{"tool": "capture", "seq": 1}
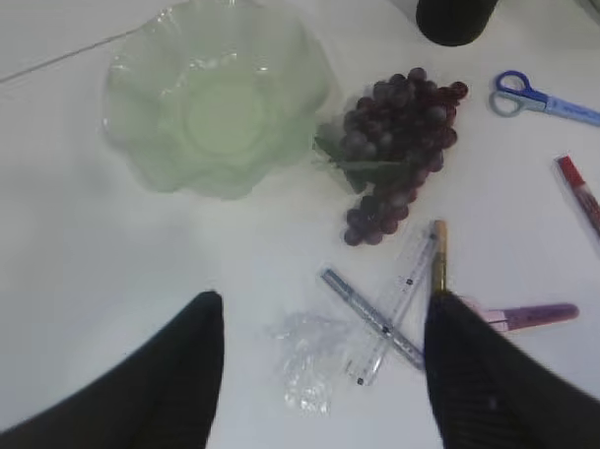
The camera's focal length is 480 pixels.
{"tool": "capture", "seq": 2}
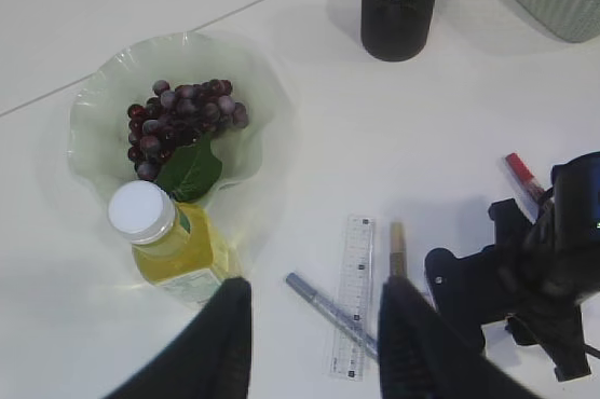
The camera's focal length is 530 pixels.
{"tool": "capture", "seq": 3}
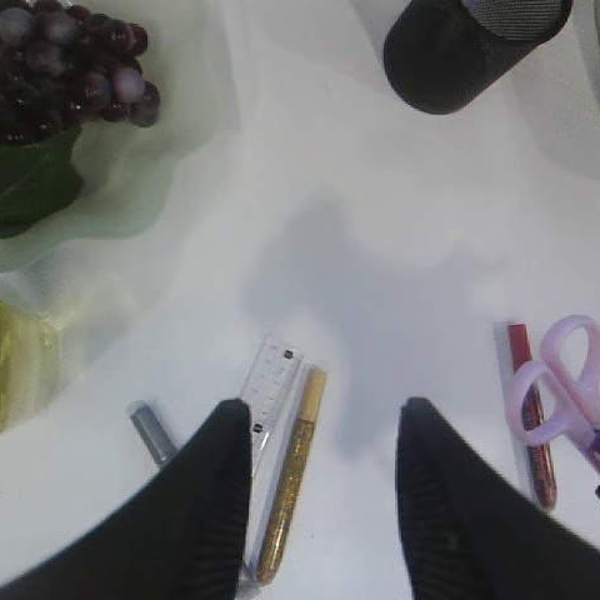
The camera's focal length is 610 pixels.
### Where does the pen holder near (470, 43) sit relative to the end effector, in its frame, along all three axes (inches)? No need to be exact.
right 3, up 3 and forward 11

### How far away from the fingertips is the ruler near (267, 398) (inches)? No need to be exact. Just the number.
11

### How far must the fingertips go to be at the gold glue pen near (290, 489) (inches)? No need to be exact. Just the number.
11

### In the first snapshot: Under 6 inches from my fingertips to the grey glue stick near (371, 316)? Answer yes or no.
no

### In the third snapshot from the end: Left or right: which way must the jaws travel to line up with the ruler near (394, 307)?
right

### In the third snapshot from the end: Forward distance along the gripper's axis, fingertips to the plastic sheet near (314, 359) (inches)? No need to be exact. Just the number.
11

